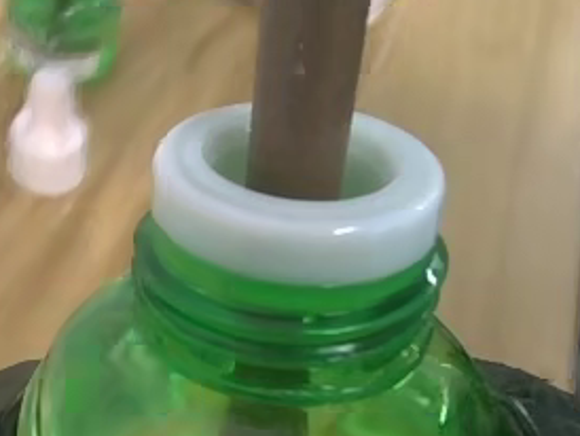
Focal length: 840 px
- the small white cap near (47,147) camera depth: 28.7 cm
- the spot at (574,411) distance from viewpoint: 8.0 cm
- direct distance the small white cap near (47,147)–the spot at (172,104): 7.0 cm
- direct distance the spot at (263,356)–the spot at (549,276): 29.3 cm
- estimated depth of the spot at (53,204): 29.1 cm
- the spot at (540,401) ↔ the spot at (574,411) distance: 0.3 cm
- line length the spot at (106,189) to the spot at (53,204): 2.1 cm
- the spot at (549,276) vs the spot at (263,356) nearer: the spot at (263,356)
